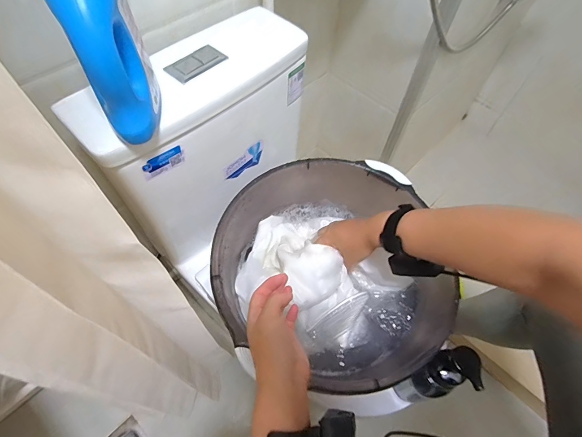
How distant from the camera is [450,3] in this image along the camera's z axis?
2.221ft

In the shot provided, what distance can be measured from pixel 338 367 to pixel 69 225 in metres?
0.44

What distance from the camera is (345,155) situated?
116.9cm

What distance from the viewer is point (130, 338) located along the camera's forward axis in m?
0.33

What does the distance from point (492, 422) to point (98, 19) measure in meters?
1.07

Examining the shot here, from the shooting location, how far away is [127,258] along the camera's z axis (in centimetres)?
29.2

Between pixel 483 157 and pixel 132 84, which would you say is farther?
pixel 483 157

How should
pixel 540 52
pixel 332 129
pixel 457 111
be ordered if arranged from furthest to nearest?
1. pixel 457 111
2. pixel 540 52
3. pixel 332 129

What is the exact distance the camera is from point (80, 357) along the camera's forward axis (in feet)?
1.12

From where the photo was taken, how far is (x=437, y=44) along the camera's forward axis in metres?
0.74

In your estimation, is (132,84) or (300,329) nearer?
(132,84)

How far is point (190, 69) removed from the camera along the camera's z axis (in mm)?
474

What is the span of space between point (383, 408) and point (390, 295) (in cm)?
17.8

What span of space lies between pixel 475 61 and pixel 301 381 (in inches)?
59.08

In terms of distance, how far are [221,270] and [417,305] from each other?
12.95 inches

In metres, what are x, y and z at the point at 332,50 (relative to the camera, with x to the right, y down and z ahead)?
(0.114, -0.460, 0.935)

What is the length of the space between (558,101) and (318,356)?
1415 millimetres

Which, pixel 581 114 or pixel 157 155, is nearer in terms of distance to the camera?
pixel 157 155

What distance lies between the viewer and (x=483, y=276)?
0.35m

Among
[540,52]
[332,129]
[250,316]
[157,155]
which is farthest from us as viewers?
[540,52]

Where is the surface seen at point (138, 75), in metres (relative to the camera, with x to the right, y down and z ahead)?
(-0.163, -0.153, 0.365)

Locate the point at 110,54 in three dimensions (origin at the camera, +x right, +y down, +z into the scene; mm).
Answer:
(-167, -151, 315)

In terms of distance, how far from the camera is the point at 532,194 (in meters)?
1.52
